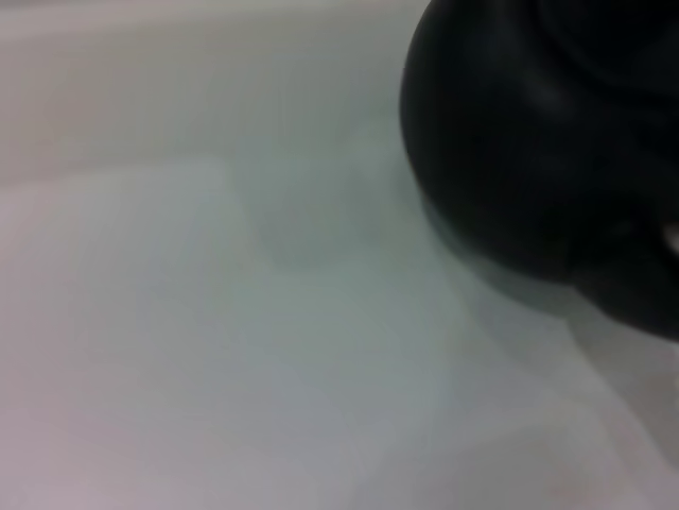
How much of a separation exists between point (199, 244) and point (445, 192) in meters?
0.090

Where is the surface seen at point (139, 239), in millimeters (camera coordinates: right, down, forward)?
(-74, -6, 230)

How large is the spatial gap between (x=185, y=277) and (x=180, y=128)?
0.064 meters

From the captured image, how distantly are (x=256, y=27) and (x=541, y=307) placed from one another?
0.165 m

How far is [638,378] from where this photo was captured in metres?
0.221

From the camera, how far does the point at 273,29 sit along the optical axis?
0.277 metres

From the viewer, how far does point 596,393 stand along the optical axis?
0.218 m

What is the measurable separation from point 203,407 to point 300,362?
0.034 meters

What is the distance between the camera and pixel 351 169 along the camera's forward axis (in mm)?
250

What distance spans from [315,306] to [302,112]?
8.4 cm

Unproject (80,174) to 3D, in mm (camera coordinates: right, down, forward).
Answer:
(-99, -30, 240)

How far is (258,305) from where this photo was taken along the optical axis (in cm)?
22.3

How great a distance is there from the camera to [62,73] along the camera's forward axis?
25.9 centimetres

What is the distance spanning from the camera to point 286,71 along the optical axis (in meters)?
0.268

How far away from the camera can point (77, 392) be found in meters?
0.205

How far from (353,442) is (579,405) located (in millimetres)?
77

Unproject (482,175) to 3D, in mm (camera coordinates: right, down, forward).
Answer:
(39, -23, 187)

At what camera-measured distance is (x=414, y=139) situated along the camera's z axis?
0.671 ft

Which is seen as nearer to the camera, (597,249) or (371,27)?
(597,249)

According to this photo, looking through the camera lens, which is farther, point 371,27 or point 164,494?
point 371,27
